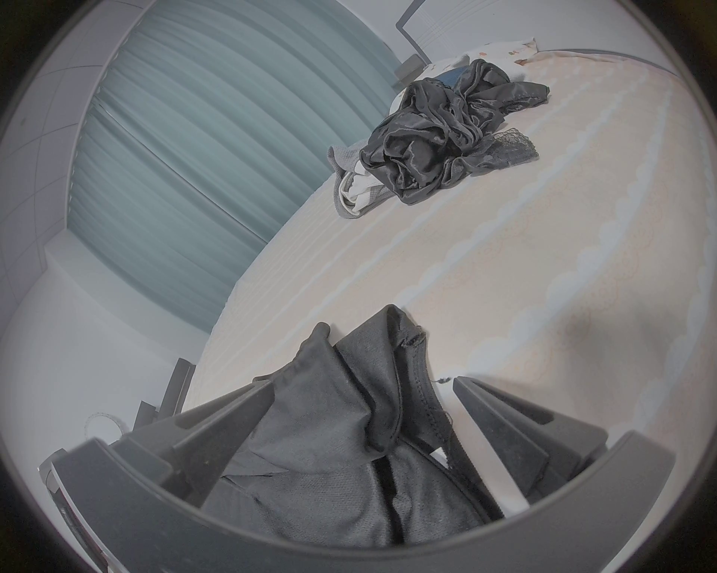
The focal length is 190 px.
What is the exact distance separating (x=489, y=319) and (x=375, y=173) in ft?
0.768

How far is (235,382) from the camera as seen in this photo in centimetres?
31.8

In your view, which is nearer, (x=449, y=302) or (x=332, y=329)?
(x=449, y=302)

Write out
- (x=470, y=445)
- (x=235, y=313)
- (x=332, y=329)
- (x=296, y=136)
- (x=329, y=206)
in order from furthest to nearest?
(x=296, y=136) → (x=235, y=313) → (x=329, y=206) → (x=332, y=329) → (x=470, y=445)

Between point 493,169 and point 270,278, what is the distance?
1.840 feet

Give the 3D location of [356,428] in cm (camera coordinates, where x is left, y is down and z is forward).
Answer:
(0.1, 8.4, 10.0)

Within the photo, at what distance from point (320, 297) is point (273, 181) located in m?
1.362

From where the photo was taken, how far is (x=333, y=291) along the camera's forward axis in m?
0.243

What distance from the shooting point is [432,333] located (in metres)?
0.124

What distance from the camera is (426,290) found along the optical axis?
5.77 inches

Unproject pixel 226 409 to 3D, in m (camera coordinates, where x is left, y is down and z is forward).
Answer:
(0.050, 0.046, 0.057)

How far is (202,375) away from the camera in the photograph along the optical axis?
589 mm

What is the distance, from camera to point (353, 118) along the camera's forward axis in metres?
1.049

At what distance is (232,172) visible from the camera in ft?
3.653

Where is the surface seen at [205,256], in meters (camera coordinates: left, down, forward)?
(1.377, -0.273, 1.448)

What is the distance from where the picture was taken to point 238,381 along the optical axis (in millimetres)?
310

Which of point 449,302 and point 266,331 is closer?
point 449,302

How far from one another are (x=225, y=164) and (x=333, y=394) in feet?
5.341

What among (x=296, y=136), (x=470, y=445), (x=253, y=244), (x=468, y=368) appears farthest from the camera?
(x=253, y=244)

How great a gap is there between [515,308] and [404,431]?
0.095 metres

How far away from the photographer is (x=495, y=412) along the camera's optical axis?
0.176ft

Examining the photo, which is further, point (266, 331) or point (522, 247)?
point (266, 331)

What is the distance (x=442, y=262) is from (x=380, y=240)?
10.2 cm
